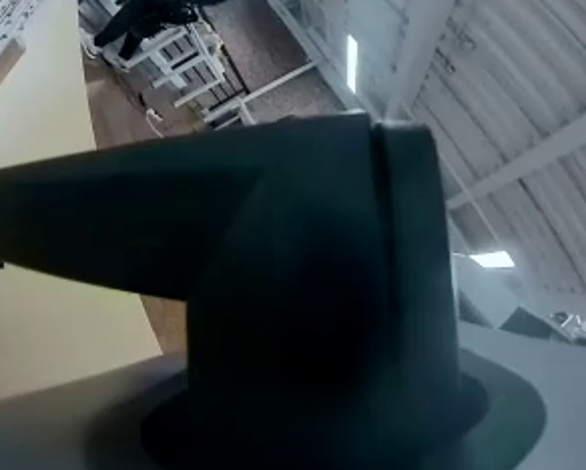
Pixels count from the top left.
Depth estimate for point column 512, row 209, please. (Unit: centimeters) 311.2 cm.
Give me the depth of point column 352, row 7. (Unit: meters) 3.635 m.
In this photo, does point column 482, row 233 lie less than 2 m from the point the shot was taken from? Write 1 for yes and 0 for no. 0
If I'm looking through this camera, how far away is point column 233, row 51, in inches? 171.1 in.
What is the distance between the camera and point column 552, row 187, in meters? 2.286 m.
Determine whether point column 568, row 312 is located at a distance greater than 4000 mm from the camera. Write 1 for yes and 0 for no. 0
